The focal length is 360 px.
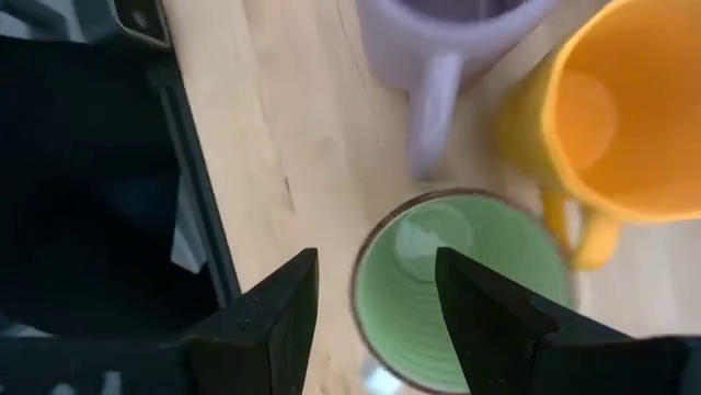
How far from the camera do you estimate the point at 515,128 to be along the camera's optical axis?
0.174m

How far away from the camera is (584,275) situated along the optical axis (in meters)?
0.231

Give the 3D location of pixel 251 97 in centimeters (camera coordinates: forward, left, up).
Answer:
(24.5, 6.8, 7.1)

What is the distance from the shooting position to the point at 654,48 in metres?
0.164

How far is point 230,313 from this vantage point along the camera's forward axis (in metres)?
0.065

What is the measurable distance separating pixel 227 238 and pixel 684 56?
0.276m

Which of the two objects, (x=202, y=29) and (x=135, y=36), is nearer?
(x=135, y=36)

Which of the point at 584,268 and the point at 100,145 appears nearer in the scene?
the point at 584,268

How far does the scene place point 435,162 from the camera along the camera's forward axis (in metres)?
0.155

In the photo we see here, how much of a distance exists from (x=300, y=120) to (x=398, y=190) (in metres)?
0.082

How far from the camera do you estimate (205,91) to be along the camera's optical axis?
0.248m

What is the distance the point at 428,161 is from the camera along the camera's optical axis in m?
0.154

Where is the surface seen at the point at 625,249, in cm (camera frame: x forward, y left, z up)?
(22.5, -17.8, -3.2)

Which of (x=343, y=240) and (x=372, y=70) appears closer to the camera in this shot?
(x=372, y=70)

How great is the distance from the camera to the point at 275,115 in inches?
9.60

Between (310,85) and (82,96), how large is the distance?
17.8 centimetres

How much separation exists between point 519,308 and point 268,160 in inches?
8.17

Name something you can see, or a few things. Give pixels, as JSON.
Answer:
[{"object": "green mug", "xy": [411, 296]}]
